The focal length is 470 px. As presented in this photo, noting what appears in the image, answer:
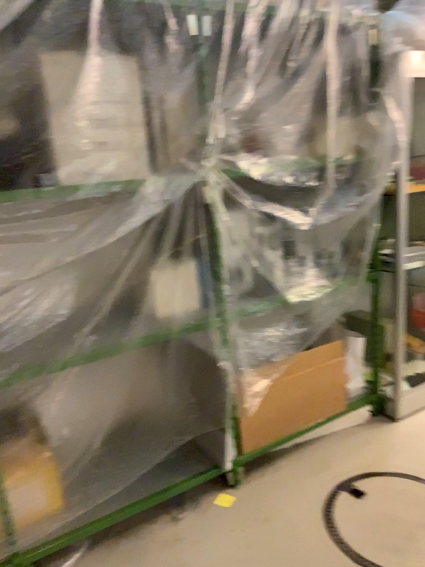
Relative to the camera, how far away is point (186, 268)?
2.09m

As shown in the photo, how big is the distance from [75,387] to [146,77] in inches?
47.6

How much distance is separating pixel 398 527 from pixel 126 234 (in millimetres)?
1665

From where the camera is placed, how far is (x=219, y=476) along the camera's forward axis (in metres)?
2.35

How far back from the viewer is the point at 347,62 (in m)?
2.19

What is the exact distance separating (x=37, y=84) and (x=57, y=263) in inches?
23.3

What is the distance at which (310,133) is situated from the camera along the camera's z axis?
2490 mm

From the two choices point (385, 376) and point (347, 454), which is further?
point (385, 376)

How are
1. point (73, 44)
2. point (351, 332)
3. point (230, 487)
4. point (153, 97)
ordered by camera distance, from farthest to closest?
point (351, 332), point (230, 487), point (153, 97), point (73, 44)

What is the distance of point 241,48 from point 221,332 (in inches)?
46.6

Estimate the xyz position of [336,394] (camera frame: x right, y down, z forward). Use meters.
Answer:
(0.68, 0.64, 2.57)

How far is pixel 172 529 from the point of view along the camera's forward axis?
6.88 feet

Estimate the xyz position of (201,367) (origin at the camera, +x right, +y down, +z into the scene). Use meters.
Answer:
(-0.05, 0.41, 2.12)

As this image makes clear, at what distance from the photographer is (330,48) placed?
85.2 inches

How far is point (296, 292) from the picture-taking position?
242 cm

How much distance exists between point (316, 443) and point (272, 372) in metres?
0.62

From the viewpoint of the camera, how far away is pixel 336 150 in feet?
7.90

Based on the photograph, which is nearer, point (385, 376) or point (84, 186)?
point (84, 186)

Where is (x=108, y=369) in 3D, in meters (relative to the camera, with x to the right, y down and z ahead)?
(-0.40, 0.36, 1.82)

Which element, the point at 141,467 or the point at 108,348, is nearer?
the point at 108,348

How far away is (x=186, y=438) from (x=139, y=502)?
1.13 feet

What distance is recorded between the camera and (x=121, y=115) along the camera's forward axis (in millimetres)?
1826

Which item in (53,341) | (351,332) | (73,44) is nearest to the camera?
(73,44)
